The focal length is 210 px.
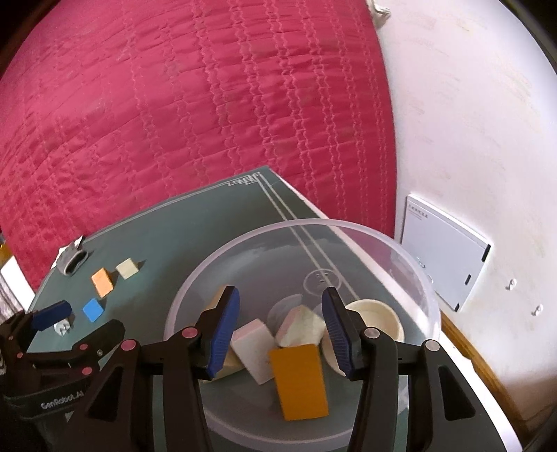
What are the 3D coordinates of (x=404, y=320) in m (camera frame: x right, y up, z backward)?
(0.108, -0.073, -0.152)

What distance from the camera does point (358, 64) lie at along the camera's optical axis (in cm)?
49.0

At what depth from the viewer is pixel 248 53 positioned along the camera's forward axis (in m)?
0.415

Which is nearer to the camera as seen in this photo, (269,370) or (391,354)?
(391,354)

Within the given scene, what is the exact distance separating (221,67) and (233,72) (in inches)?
1.32

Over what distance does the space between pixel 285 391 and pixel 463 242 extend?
0.713 metres

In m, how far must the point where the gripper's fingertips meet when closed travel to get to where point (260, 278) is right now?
0.103

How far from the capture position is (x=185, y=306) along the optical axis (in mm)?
179

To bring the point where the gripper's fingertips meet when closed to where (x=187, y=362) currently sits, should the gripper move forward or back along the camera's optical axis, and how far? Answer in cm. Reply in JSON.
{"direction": "back", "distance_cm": 7.1}

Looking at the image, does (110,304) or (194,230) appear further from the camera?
(194,230)

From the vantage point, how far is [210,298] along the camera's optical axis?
0.207 metres

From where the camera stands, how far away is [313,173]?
62.7cm

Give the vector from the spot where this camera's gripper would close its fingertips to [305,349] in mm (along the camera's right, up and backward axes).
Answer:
(15, -33, 13)

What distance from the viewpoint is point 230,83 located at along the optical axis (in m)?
0.447

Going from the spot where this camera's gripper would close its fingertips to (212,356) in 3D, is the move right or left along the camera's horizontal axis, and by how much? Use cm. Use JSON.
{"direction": "left", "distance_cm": 2.6}

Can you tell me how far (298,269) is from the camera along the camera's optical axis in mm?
230

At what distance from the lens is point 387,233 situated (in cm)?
86.3

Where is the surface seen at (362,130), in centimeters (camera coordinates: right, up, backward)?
(27.4, 34.4, -60.5)

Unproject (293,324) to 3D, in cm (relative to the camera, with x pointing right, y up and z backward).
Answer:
(1.0, -5.8, -13.2)

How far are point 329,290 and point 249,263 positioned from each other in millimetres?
144

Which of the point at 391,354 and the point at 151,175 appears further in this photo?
the point at 151,175

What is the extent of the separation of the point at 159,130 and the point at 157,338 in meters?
0.505

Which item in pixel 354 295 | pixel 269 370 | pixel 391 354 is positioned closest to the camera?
pixel 391 354

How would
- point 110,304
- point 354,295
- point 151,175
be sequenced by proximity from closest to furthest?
1. point 354,295
2. point 110,304
3. point 151,175

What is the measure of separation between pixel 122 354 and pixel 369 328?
3.88 inches

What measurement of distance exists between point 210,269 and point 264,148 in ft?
1.456

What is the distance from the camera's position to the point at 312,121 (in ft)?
1.826
